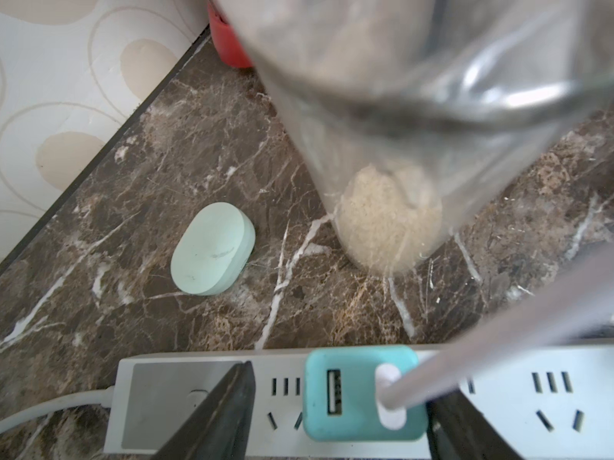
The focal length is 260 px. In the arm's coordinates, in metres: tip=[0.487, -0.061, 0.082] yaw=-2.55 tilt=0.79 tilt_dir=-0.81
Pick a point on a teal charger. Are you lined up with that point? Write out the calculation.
Teal charger: at (362, 392)
Spot straight below the gripper: (335, 375)
Gap right in the picture ≈ 0.011 m
Gap up in the picture ≈ -0.002 m
Picture right, in the arm's axes = (cos(yaw), sin(yaw)) = (cos(-2.55), sin(-2.55)) = (-0.830, -0.558)
Picture up, in the arm's axes = (-sin(yaw), cos(yaw)) = (0.558, -0.830)
Move = gap right * picture right + gap up * picture up = 0.011 * (-0.830, -0.558) + (-0.002) * (0.558, -0.830) = (-0.010, -0.004) m
New position = tip + move = (0.487, -0.061) + (-0.010, -0.004) = (0.477, -0.065) m
Distance to move = sqrt((-0.010)^2 + (-0.004)^2) = 0.011 m
Lined up (within 0.02 m)? 0.011 < 0.02, so yes
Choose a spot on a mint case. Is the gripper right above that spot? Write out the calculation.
Mint case: at (212, 248)
Spot straight below the gripper: (335, 375)
Gap right in the picture ≈ -0.086 m
Gap up in the picture ≈ 0.058 m
Picture right, in the arm's axes = (cos(yaw), sin(yaw)) = (cos(-2.55), sin(-2.55)) = (-0.830, -0.558)
Picture up, in the arm's axes = (-sin(yaw), cos(yaw)) = (0.558, -0.830)
Move = gap right * picture right + gap up * picture up = -0.086 * (-0.830, -0.558) + 0.058 * (0.558, -0.830) = (0.104, 0.000) m
New position = tip + move = (0.487, -0.061) + (0.104, 0.000) = (0.591, -0.061) m
Distance to move = sqrt(0.104^2 + 0.000^2) = 0.104 m
Lined up (within 0.02 m)? 0.104 >= 0.02, so no
